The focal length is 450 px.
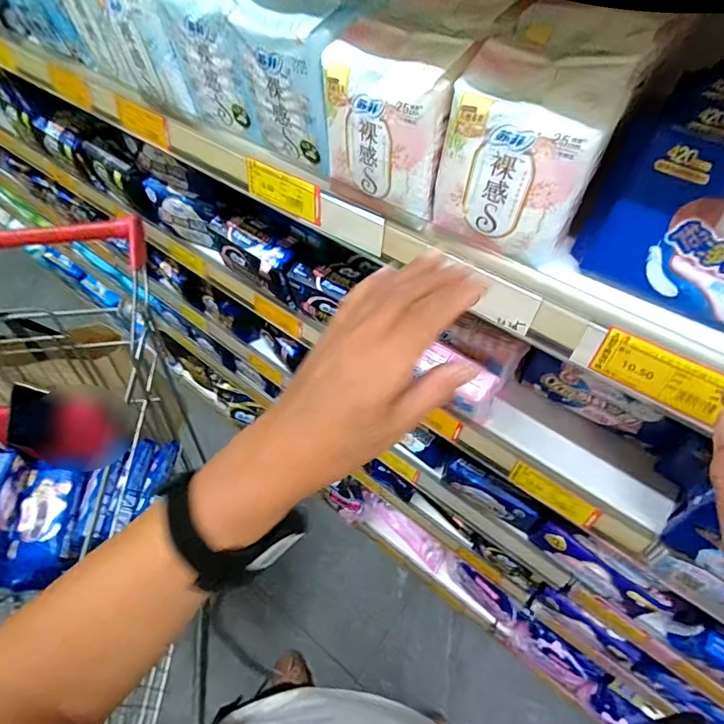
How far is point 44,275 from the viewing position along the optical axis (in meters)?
1.625

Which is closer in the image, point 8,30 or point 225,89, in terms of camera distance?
point 225,89

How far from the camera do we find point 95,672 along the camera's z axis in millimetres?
262

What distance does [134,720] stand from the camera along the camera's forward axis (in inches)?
28.52

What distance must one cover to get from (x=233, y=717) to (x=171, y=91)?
60.0 centimetres

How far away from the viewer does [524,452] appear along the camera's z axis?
0.518 metres

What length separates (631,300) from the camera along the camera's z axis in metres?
0.309

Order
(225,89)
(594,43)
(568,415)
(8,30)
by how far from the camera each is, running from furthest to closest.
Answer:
1. (8,30)
2. (568,415)
3. (225,89)
4. (594,43)

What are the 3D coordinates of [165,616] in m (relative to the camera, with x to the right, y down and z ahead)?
(-0.124, 0.160, 0.285)

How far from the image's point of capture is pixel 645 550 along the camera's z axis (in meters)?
0.468

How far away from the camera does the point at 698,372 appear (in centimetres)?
28.6

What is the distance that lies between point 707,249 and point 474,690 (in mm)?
1304

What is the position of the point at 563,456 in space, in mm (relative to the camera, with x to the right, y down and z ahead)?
(221, 104, 498)

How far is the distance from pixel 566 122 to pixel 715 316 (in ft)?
0.510

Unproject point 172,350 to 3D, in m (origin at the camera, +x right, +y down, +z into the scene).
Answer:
(-0.577, -0.034, 1.377)

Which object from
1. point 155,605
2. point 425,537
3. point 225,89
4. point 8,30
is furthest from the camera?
point 425,537

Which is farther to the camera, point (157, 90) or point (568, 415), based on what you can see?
point (568, 415)

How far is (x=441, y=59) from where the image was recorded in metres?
0.289

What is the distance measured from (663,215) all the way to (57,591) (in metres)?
0.433

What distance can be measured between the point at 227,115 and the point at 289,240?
176mm

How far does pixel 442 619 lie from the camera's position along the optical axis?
3.873 feet

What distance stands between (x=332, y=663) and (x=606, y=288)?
124.3 centimetres

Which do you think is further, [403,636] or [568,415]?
[403,636]
